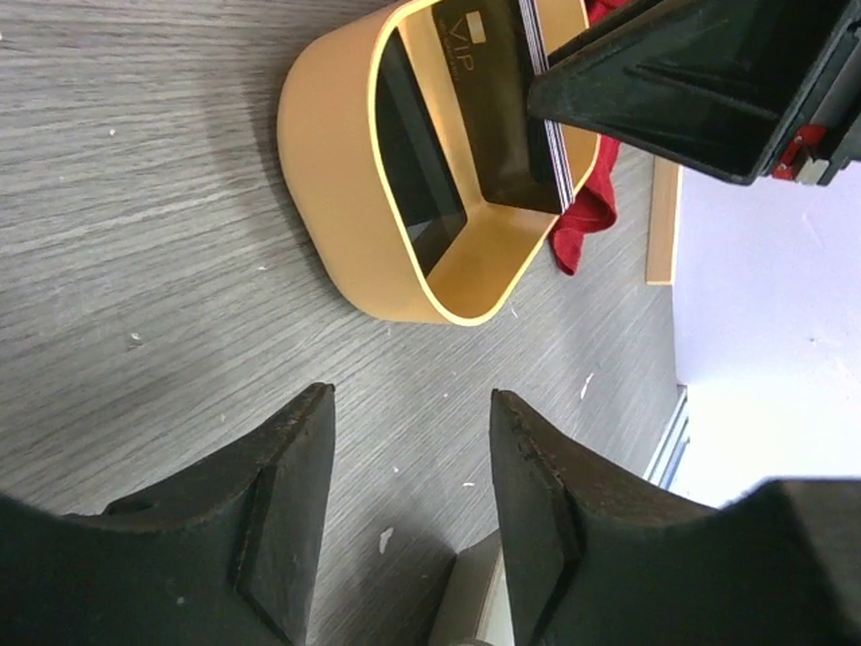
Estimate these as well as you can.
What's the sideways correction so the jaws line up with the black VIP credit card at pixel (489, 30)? For the black VIP credit card at pixel (489, 30): 27 millimetres to the right.
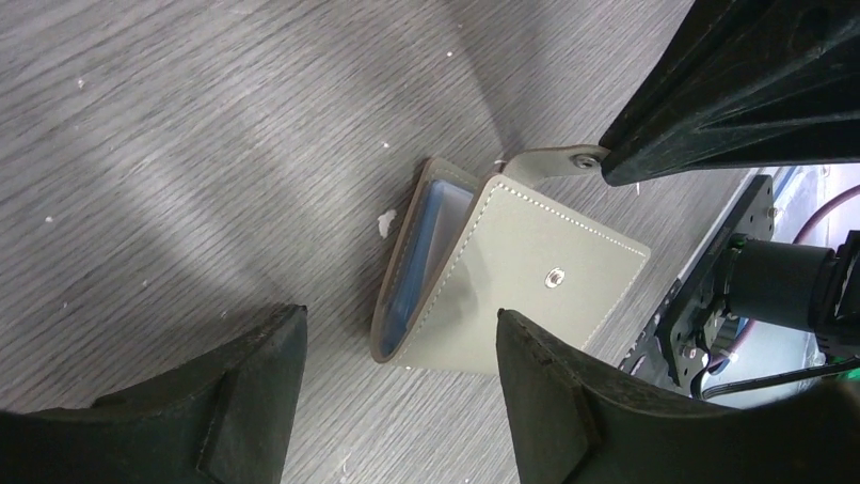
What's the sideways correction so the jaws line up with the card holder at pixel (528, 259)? For the card holder at pixel (528, 259): 45 millimetres to the right.
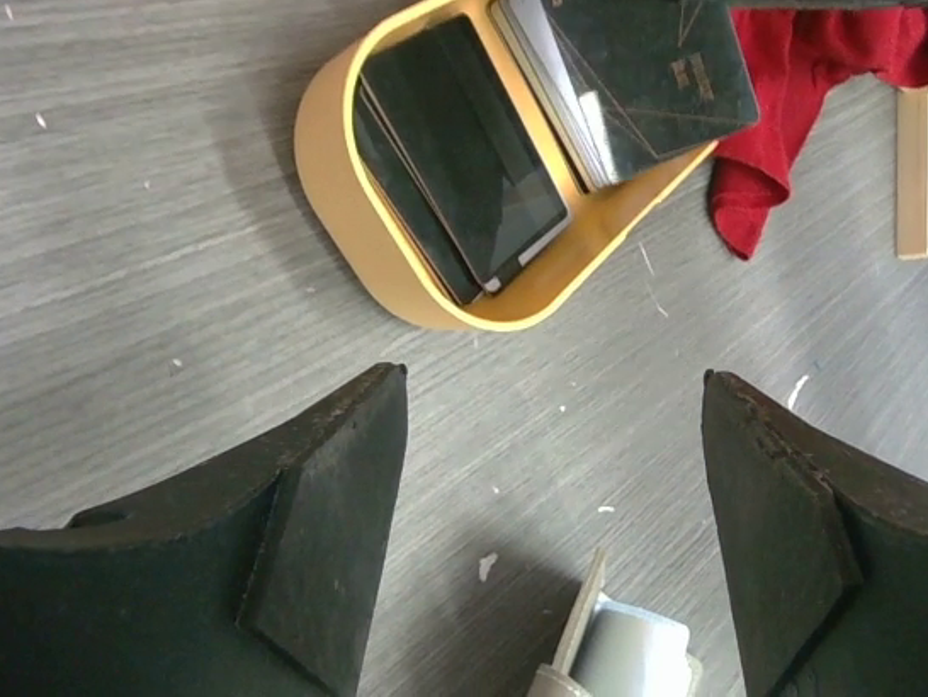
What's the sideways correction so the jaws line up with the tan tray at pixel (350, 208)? For the tan tray at pixel (350, 208): 58 millimetres to the left.
